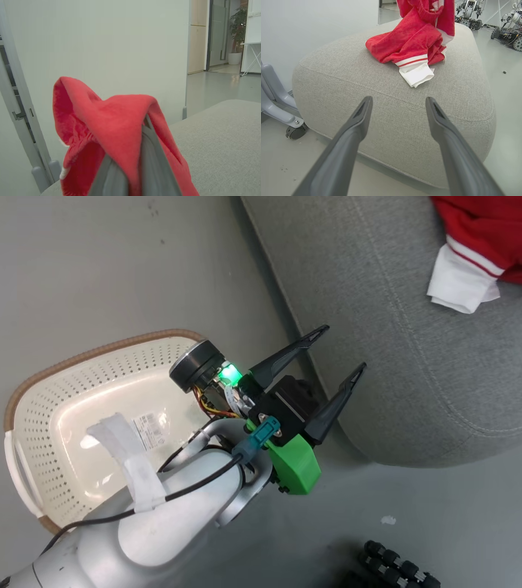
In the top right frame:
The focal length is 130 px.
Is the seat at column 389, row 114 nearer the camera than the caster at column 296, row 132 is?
yes
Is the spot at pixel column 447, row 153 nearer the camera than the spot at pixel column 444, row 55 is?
yes
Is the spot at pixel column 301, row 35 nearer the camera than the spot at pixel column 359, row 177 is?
no
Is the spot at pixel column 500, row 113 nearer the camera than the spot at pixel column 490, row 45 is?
yes
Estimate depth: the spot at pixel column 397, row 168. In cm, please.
approx. 35.4 cm
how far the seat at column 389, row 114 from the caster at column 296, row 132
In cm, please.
approx. 44.5 cm
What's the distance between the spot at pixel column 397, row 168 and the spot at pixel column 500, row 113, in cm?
approx. 73.7 cm
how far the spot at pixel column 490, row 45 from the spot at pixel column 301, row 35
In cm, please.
approx. 214.6 cm
